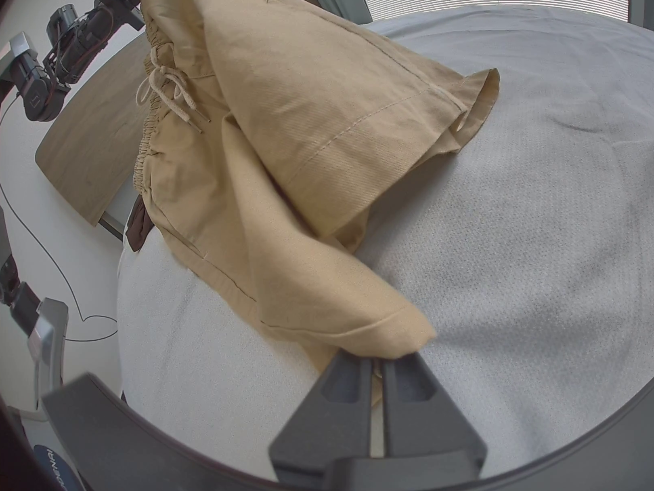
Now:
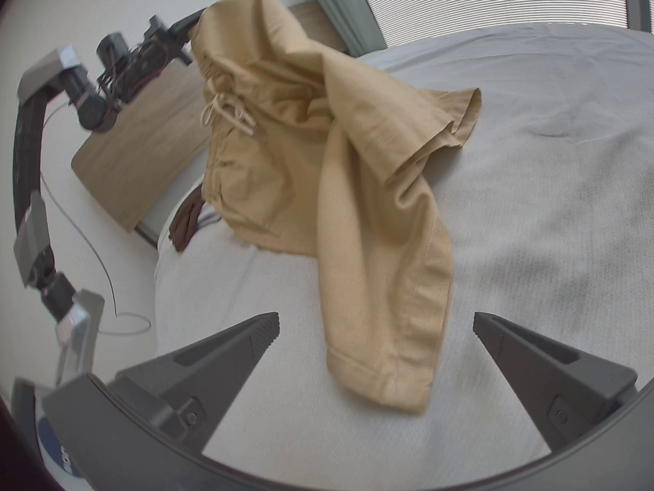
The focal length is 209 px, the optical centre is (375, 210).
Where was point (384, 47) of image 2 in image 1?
[369, 21]
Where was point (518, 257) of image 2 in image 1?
[548, 317]
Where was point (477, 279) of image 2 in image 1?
[488, 350]
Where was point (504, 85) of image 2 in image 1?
[511, 61]
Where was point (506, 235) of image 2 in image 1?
[532, 280]
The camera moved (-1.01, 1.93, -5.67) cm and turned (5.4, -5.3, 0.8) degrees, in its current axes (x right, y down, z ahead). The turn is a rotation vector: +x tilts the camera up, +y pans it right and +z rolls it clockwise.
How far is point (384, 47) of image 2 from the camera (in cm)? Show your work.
Same point in image 1: (369, 21)
Lens distortion: too large to triangulate
Depth by eye ≈ 105.4 cm
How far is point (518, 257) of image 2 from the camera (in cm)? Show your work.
Same point in image 1: (548, 317)
Lens distortion: too large to triangulate
Depth by eye ≈ 10.9 cm
